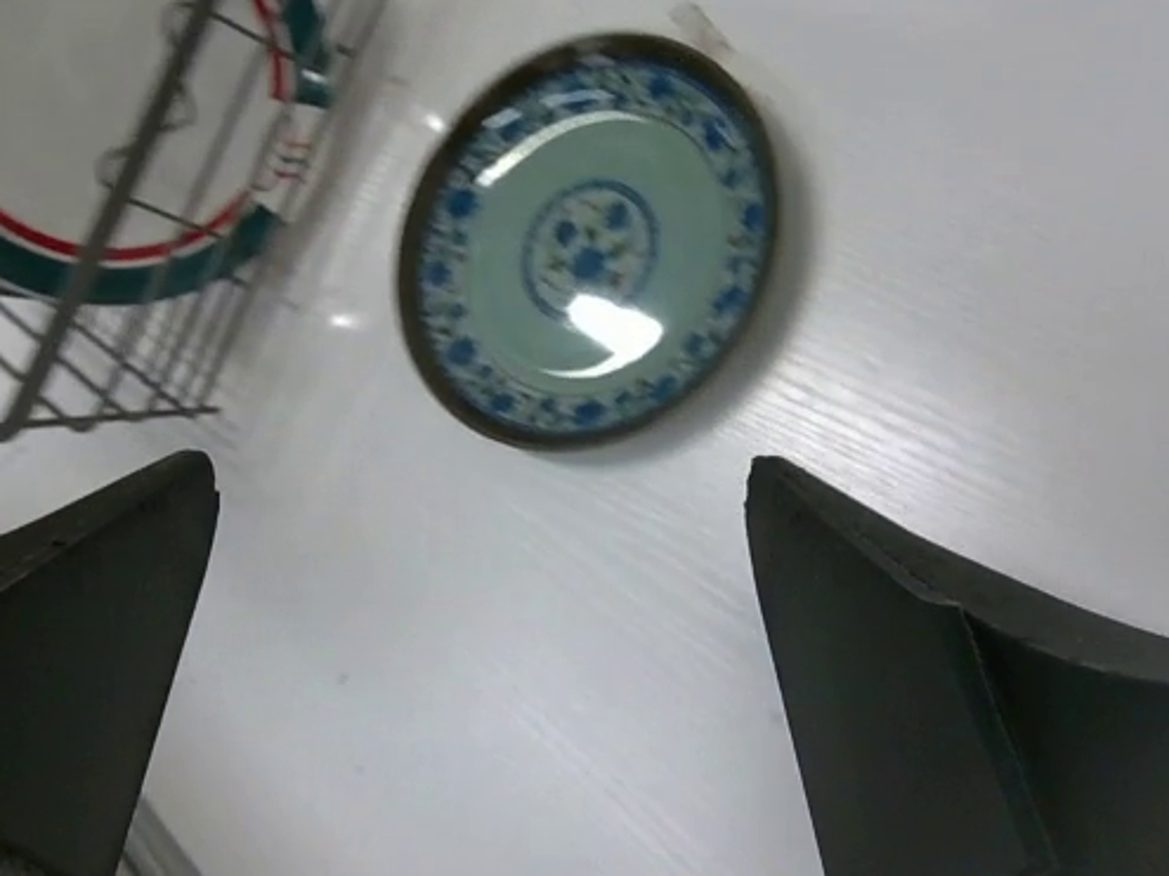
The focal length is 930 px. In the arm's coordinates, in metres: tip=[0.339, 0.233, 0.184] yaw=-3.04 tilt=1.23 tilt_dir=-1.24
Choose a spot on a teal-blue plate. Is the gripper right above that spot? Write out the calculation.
Teal-blue plate: at (591, 239)
Going straight down, the gripper lands at: (785, 551)
Gap right in the image ≈ -0.058 m
Gap up in the image ≈ 0.112 m
Image right, in the arm's axes = (cos(yaw), sin(yaw)) = (cos(-3.04), sin(-3.04)) = (-0.995, -0.101)
Image up, in the arm's axes = (-sin(yaw), cos(yaw)) = (0.101, -0.995)
Move = gap right · image right + gap up · image up = -0.058 · (-0.995, -0.101) + 0.112 · (0.101, -0.995) = (0.069, -0.106) m
Target = tip + move = (0.339, 0.233) + (0.069, -0.106) = (0.408, 0.127) m
Length of the move = √(0.069² + (-0.106)²) = 0.126 m
Lined up (within 0.02 m)? 0.126 ≥ 0.02, so no
